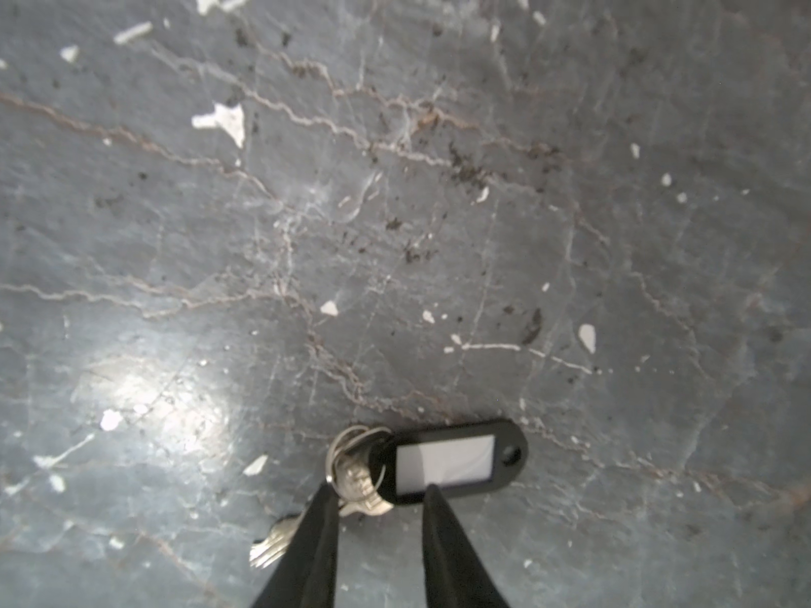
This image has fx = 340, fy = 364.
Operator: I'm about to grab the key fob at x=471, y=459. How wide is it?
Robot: 2.2 centimetres.
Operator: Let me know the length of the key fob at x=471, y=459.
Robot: 4.9 centimetres.
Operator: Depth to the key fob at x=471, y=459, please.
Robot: 10.2 centimetres.
